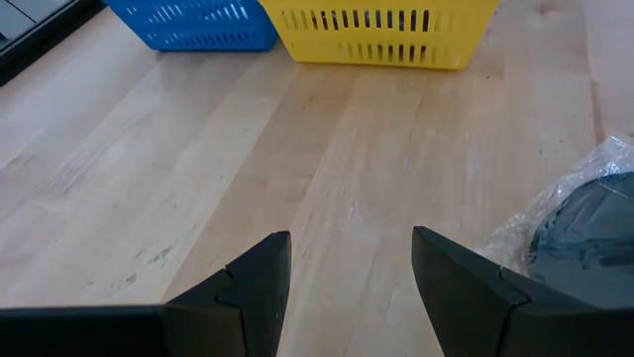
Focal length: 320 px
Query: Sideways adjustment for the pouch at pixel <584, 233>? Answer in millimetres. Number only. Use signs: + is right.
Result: +104
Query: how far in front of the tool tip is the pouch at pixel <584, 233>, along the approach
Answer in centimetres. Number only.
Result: 2.5
